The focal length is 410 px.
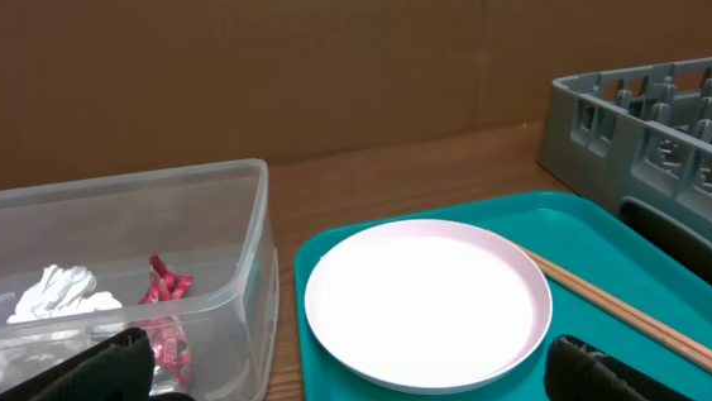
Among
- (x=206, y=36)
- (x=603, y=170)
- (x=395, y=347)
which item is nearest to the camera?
(x=395, y=347)

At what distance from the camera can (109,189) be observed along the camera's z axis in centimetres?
36.0

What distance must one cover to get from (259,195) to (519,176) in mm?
346

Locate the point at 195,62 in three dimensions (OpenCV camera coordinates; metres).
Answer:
(-0.210, -0.180, 0.534)

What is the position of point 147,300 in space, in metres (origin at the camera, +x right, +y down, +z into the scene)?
(-0.182, 0.087, 0.353)

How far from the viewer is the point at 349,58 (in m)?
0.565

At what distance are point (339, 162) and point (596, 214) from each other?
0.334 metres

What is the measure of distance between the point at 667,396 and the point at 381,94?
563mm

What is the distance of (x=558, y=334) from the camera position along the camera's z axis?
0.296 meters

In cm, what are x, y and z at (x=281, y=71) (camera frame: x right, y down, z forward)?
(-10.1, -17.5, 55.8)

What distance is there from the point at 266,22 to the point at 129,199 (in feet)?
0.957

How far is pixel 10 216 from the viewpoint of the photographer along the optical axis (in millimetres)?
360

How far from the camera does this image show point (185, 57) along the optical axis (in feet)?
1.736

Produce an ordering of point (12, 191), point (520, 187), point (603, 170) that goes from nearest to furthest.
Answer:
point (12, 191)
point (603, 170)
point (520, 187)

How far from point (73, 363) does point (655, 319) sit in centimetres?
35.2

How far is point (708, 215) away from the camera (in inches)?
12.54

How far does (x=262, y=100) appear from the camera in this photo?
57.3 centimetres

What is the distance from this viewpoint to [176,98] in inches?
21.72

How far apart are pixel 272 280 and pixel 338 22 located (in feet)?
1.172

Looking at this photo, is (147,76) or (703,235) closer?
(703,235)

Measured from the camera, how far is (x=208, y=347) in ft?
0.741

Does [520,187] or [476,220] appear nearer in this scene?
[476,220]

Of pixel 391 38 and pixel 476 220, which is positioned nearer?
pixel 476 220
